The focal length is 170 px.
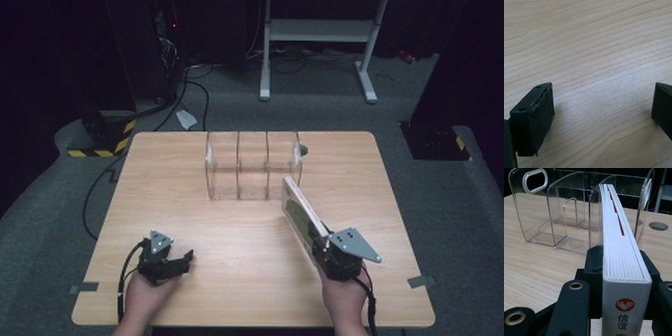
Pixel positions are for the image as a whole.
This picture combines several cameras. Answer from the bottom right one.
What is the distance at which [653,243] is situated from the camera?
363 millimetres

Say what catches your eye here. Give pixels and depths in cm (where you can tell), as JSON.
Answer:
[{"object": "white book", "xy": [622, 255], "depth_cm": 8.2}, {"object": "clear file organizer", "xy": [565, 212]}]

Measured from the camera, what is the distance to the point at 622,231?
0.109 metres

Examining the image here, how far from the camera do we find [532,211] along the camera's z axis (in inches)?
14.91

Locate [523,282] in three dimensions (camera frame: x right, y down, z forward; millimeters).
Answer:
(-107, 51, 287)

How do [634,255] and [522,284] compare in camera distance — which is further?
[522,284]

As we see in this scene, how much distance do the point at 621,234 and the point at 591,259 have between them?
1.05 inches

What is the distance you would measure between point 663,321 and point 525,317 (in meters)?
0.054

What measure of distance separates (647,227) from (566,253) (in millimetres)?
220

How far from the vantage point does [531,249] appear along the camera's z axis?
364 mm

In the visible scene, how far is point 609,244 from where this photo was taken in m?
0.090

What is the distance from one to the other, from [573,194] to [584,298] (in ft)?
1.115

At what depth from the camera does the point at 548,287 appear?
0.276 meters

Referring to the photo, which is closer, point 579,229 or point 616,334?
point 616,334

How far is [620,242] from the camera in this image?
0.304ft

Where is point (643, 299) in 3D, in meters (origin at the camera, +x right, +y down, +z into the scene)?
(0.023, 0.020, 0.069)

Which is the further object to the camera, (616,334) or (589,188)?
(589,188)

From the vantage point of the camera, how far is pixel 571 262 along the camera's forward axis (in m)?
0.323
